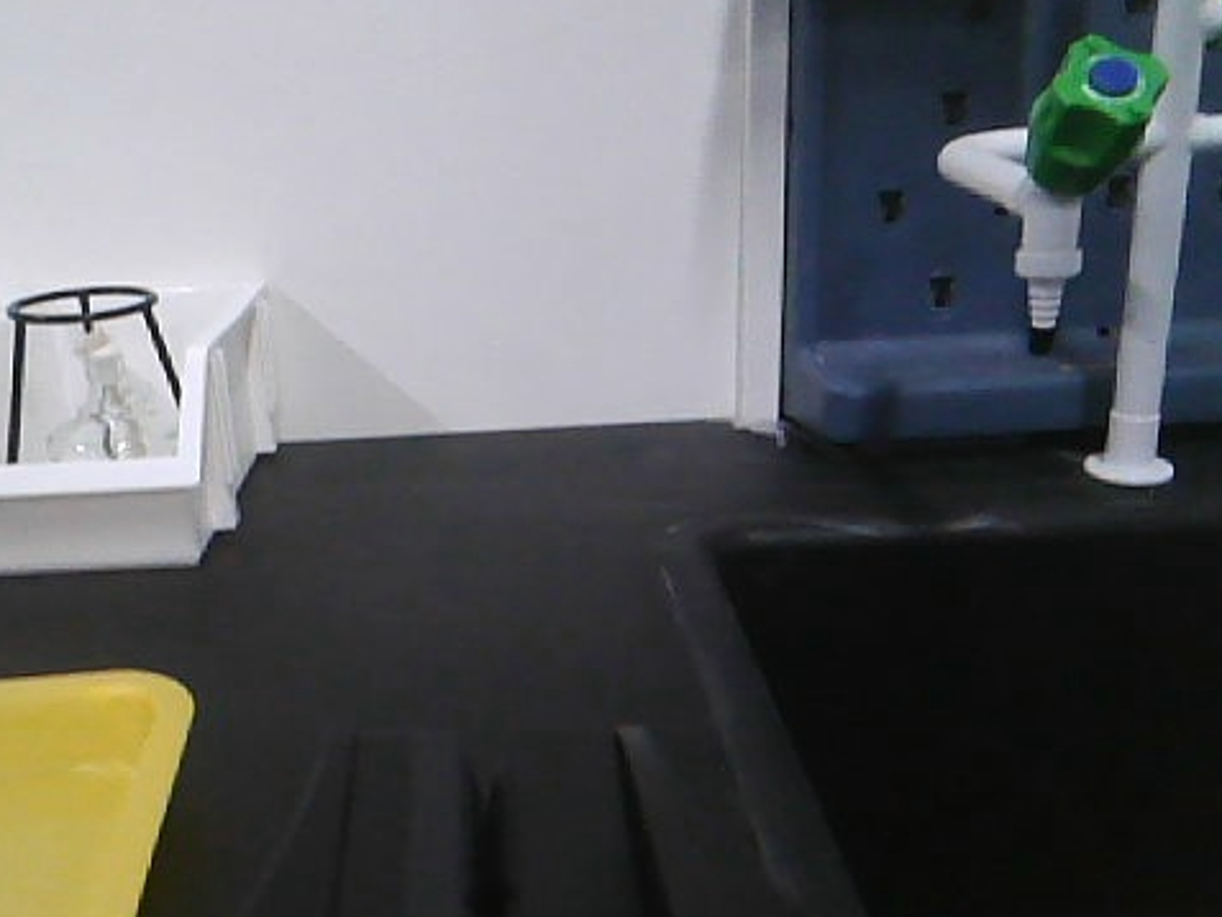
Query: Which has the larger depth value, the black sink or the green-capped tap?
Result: Looks like the black sink.
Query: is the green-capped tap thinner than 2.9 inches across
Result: Yes
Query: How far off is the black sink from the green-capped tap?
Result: Approximately 13.6 inches.
